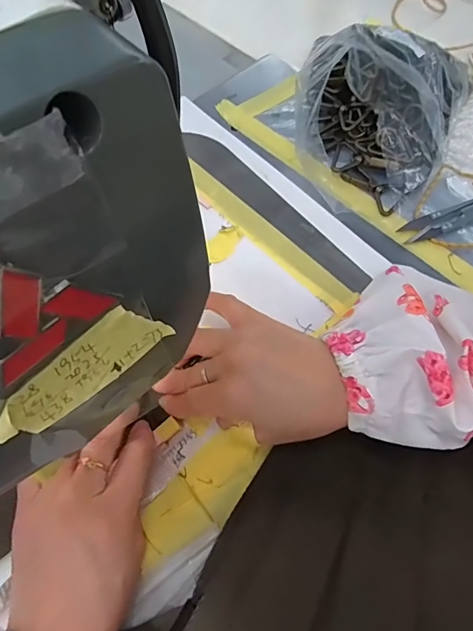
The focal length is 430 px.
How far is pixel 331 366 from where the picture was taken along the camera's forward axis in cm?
24.6

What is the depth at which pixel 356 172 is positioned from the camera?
39.8 centimetres

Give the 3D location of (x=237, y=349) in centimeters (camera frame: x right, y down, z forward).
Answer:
(0.1, 2.0, 25.2)

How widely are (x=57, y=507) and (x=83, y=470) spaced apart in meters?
0.021

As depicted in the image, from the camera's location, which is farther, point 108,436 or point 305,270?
point 305,270

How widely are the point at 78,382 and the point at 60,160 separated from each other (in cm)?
7.0

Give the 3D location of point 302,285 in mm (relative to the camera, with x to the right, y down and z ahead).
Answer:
(53, -24, 349)

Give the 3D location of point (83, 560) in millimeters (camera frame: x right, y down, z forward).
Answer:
(-76, 122, 221)

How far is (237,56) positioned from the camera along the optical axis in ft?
1.644

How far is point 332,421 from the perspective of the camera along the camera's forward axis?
24.3cm

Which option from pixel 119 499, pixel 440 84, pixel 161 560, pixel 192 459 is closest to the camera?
pixel 119 499

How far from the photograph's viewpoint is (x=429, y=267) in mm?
358

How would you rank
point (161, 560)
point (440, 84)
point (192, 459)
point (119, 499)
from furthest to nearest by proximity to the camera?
1. point (440, 84)
2. point (192, 459)
3. point (161, 560)
4. point (119, 499)

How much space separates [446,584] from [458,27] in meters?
0.632

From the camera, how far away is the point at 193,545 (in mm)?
267

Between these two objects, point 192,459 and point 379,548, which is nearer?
point 379,548

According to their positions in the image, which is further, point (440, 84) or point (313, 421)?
point (440, 84)

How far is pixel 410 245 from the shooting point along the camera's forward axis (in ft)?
1.204

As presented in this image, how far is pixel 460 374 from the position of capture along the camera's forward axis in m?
0.228

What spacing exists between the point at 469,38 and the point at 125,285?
2.054 feet

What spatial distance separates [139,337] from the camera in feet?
0.452

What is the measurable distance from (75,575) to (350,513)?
0.143m

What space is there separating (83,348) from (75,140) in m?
0.059
